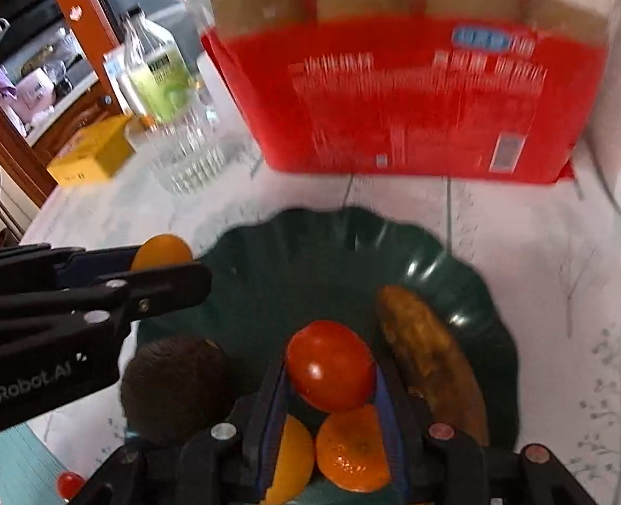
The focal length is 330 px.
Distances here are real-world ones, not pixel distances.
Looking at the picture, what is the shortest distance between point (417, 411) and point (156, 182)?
36.8cm

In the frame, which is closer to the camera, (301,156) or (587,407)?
(587,407)

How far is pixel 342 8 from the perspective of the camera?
0.152 m

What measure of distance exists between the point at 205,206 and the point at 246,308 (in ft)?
0.434

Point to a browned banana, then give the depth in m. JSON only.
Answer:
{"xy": [431, 359], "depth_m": 0.141}

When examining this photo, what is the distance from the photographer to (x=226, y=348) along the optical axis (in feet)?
0.670

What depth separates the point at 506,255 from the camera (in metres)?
0.205

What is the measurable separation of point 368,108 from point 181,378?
0.662ft

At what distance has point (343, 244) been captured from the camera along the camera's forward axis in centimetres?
22.0

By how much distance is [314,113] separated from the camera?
8.76 inches

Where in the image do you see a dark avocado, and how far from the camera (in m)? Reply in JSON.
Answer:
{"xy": [174, 387], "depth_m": 0.143}

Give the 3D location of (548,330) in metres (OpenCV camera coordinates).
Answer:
(0.153, 0.047, 0.166)

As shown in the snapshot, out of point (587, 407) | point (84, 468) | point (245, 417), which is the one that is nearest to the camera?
point (245, 417)

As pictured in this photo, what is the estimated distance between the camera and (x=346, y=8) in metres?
0.151

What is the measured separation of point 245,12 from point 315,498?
28.4 cm

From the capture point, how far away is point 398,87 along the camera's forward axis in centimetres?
18.8

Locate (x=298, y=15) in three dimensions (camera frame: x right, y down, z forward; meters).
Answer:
(-0.010, -0.147, 0.164)

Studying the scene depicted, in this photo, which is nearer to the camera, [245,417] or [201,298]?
[245,417]

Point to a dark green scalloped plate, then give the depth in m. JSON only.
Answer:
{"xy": [329, 247], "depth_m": 0.222}

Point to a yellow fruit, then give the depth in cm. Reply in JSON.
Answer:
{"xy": [291, 461], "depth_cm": 12.2}

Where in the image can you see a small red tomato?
(69,484)

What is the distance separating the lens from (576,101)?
0.488 feet
